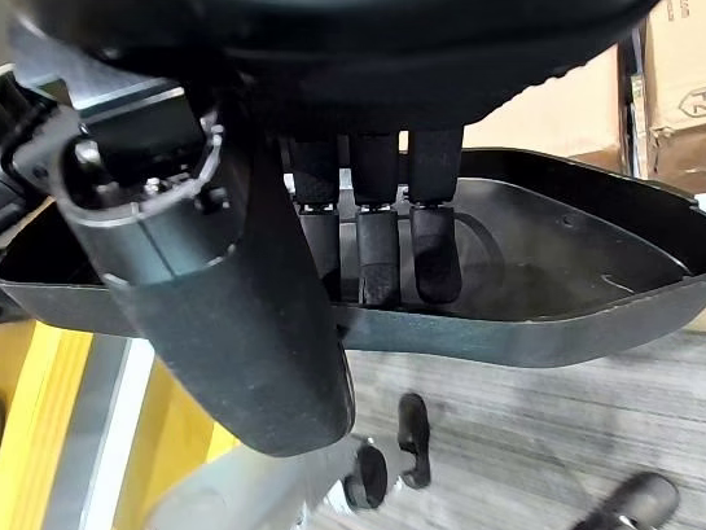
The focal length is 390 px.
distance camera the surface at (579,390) 26.2 inches
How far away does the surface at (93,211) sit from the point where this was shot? 1.9 inches
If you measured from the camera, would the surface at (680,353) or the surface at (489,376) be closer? The surface at (680,353)
